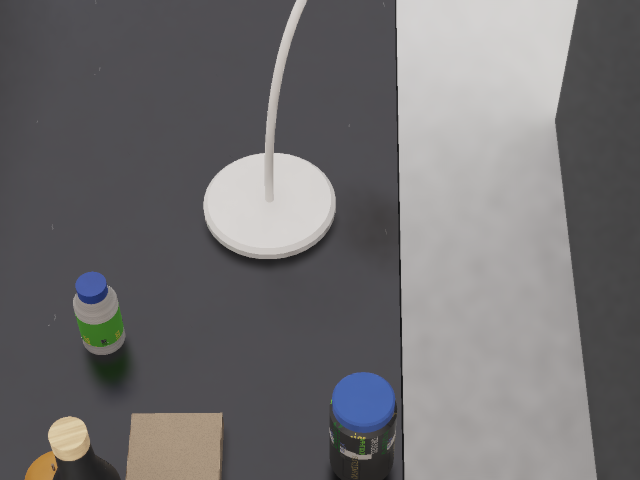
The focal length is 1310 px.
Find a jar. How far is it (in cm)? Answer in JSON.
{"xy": [362, 427], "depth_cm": 115.8}
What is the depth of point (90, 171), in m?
1.493
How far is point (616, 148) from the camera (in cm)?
200.6
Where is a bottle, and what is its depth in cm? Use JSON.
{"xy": [98, 314], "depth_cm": 128.8}
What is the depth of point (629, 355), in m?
1.894
